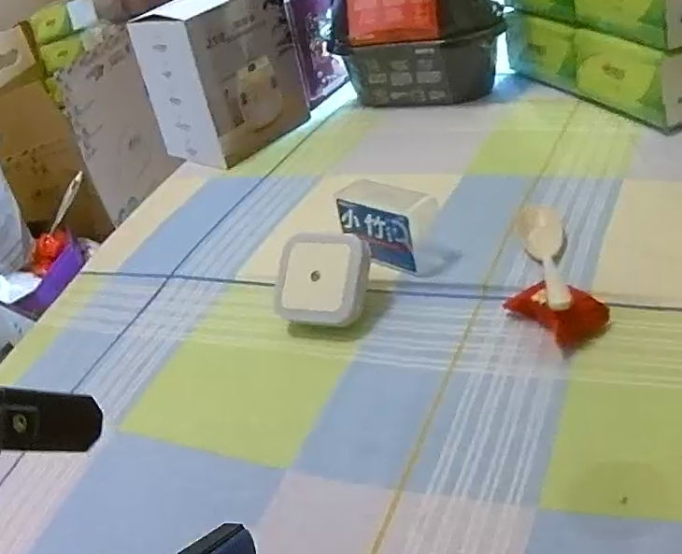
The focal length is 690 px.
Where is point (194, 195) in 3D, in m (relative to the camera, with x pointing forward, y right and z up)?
(0.750, -0.160, 0.089)

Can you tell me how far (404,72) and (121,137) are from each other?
0.88 m

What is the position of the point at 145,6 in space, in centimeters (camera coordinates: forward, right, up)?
(197.8, -62.2, 82.6)

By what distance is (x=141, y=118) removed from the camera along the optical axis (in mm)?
1528

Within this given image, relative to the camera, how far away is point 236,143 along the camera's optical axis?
77.3 centimetres

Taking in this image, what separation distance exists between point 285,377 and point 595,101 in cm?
46.1

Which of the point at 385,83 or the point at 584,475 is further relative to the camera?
the point at 385,83

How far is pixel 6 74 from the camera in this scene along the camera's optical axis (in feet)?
5.15

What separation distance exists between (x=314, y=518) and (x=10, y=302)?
3.190ft

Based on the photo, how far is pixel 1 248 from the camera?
1.27 m

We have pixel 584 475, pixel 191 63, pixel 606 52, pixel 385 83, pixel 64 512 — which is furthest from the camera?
pixel 385 83

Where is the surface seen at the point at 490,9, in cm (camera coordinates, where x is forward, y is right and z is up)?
(73.0, 15.4, 30.1)

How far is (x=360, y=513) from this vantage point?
360 mm

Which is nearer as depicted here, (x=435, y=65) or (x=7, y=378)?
(x=7, y=378)

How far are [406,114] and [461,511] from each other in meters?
0.54

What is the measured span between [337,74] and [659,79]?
0.43m

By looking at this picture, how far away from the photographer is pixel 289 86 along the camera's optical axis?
2.626ft

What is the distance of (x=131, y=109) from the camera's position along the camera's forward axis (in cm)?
149.2

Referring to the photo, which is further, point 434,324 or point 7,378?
point 7,378

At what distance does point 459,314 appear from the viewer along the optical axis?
0.48m

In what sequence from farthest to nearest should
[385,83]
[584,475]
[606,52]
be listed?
[385,83], [606,52], [584,475]

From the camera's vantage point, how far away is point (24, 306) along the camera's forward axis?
1144 millimetres

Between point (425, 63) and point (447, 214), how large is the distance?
0.24 m
